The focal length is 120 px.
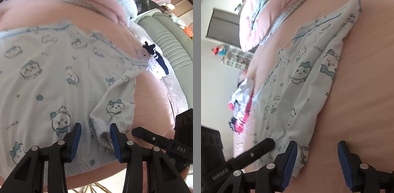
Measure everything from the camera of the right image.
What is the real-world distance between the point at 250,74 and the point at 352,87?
103.3 cm

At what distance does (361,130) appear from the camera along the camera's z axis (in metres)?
0.099

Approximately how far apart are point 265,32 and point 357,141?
870mm

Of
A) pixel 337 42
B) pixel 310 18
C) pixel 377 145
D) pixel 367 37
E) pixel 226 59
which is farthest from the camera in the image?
pixel 226 59

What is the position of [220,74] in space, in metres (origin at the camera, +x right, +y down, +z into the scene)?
(-1.753, -0.549, 2.234)

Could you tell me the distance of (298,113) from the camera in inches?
5.95

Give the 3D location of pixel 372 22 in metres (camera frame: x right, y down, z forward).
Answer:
(0.102, -0.116, 0.124)

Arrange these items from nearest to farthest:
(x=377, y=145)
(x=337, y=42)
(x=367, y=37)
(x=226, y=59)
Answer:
(x=377, y=145) < (x=367, y=37) < (x=337, y=42) < (x=226, y=59)

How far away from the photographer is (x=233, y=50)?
8.190 ft

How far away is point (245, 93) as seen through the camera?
59.2 cm

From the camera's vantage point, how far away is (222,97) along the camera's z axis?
2.151 meters

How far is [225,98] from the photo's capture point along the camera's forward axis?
217.8cm

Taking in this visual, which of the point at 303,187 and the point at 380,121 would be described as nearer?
the point at 380,121

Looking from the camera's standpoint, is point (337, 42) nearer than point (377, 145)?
No

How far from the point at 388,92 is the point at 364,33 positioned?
0.099m

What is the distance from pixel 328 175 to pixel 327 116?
0.072 m

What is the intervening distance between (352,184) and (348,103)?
0.086 m

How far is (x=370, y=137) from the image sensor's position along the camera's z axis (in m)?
0.090

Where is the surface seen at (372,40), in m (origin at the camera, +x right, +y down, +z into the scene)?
(0.091, -0.078, 0.119)

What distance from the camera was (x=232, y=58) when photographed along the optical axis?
7.866 feet

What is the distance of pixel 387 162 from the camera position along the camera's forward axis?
6.8 cm

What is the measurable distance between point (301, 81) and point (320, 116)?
0.214 ft

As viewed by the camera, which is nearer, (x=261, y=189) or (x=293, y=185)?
(x=261, y=189)
